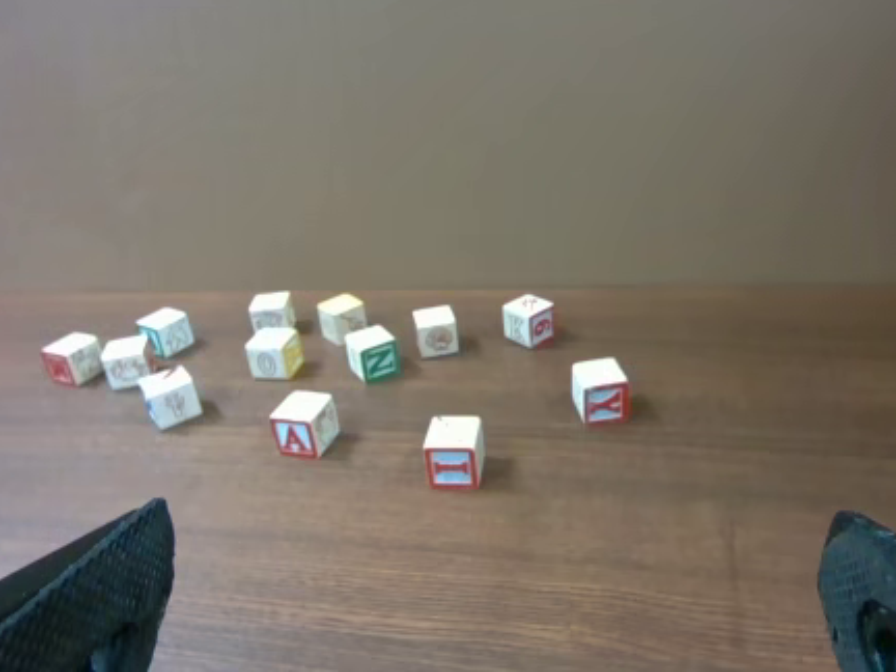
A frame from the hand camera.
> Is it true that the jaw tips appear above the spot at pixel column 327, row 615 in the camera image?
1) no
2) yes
2
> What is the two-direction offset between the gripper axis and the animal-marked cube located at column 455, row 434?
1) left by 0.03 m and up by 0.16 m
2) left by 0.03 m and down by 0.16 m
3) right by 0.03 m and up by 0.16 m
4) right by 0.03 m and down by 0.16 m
2
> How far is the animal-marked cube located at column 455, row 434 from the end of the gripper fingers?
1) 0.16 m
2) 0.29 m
2
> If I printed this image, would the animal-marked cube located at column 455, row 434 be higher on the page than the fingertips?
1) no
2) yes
2
